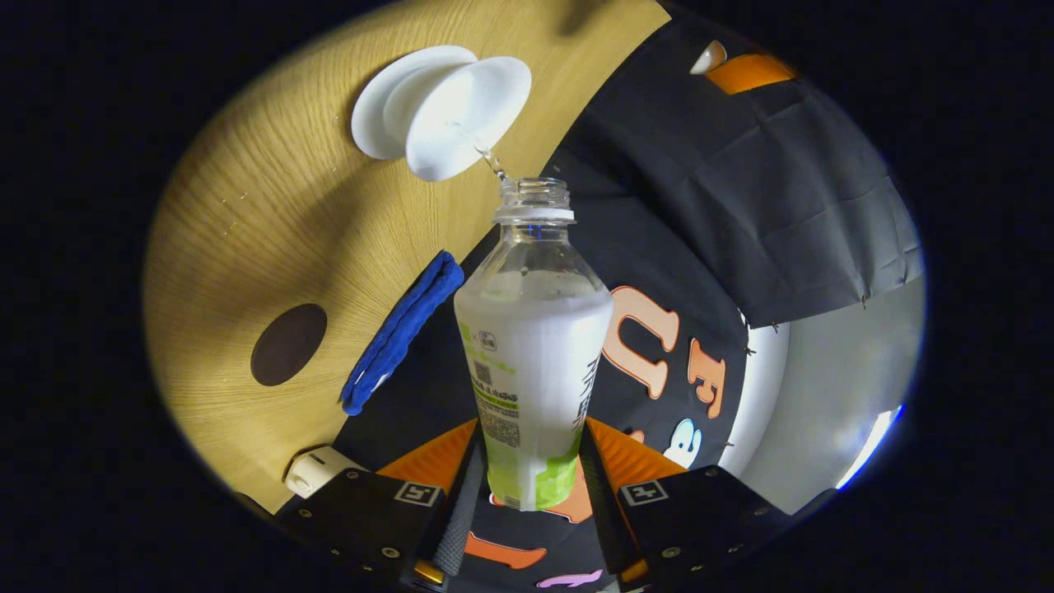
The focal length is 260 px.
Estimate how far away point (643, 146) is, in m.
0.652
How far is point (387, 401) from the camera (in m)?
0.457
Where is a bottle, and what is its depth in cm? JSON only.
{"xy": [533, 354], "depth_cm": 8.2}
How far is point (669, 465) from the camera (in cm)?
7.5
